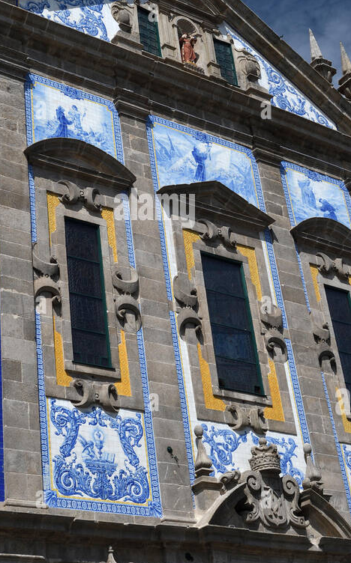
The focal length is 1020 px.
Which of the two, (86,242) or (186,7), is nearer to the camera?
(86,242)

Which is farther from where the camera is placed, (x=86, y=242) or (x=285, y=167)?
(x=285, y=167)

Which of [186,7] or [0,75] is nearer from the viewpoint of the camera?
[0,75]

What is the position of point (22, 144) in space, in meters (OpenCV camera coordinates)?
(-2.98, -2.69, 19.71)

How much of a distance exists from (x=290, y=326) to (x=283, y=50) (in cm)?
859

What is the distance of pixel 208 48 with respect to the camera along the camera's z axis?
25.2 meters

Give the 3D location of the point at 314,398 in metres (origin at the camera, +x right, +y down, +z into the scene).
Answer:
(2.94, 2.48, 21.66)

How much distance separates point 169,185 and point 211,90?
337cm

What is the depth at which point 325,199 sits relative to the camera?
2565 cm

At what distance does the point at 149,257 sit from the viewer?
809 inches

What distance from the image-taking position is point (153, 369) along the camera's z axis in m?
19.3

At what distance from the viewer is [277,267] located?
2295cm

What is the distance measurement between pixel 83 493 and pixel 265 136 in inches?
443

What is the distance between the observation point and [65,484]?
16917 mm

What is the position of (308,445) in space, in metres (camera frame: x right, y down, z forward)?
(2.68, 3.30, 20.70)

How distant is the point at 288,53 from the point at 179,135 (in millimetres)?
5779

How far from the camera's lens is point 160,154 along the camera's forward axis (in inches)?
874

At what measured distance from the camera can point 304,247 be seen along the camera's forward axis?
24.1 m

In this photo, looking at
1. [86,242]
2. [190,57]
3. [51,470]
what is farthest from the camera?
[190,57]

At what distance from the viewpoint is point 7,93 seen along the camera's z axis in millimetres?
20120

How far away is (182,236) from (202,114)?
3.83m

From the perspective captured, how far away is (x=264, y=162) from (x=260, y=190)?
98 centimetres

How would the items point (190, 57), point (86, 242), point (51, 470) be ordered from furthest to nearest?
1. point (190, 57)
2. point (86, 242)
3. point (51, 470)
